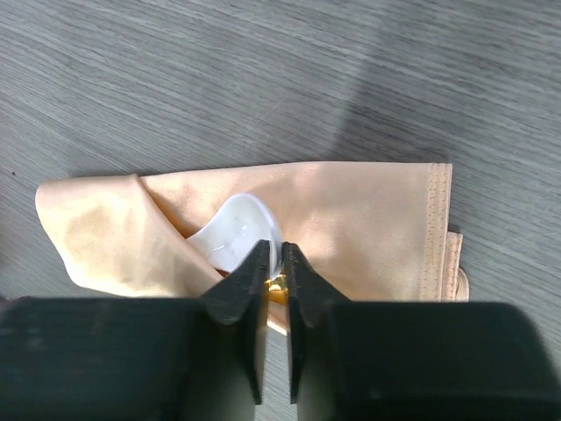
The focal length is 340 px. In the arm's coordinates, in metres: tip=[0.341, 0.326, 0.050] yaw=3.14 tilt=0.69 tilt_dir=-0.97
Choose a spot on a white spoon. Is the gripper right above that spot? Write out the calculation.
White spoon: at (242, 223)
Where the gripper would land: (295, 233)
Gap right in the picture ≈ -0.028 m
Gap up in the picture ≈ 0.002 m
Picture right, in the arm's axes = (cos(yaw), sin(yaw)) = (cos(3.14), sin(3.14)) = (-1.000, 0.002)
Picture up, in the arm's axes = (-sin(yaw), cos(yaw)) = (-0.002, -1.000)
Move = gap right × picture right + gap up × picture up = -0.028 × (-1.000, 0.002) + 0.002 × (-0.002, -1.000) = (0.028, -0.002) m
Goal = tip + move = (0.341, 0.326) + (0.028, -0.002) = (0.369, 0.324) m
Distance to move = √(0.028² + (-0.002)²) = 0.028 m
Lined up (within 0.02 m)? 0.028 ≥ 0.02, so no
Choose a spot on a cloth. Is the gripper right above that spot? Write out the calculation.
Cloth: at (366, 223)
Where the gripper would land: (295, 233)
Gap right in the picture ≈ 0.033 m
Gap up in the picture ≈ 0.011 m
Picture right, in the arm's axes = (cos(yaw), sin(yaw)) = (cos(3.14), sin(3.14)) = (-1.000, 0.002)
Picture up, in the arm's axes = (-sin(yaw), cos(yaw)) = (-0.002, -1.000)
Move = gap right × picture right + gap up × picture up = 0.033 × (-1.000, 0.002) + 0.011 × (-0.002, -1.000) = (-0.033, -0.011) m
Goal = tip + move = (0.341, 0.326) + (-0.033, -0.011) = (0.308, 0.315) m
Distance to move = √((-0.033)² + (-0.011)²) = 0.035 m
Lined up (within 0.02 m)? 0.035 ≥ 0.02, so no
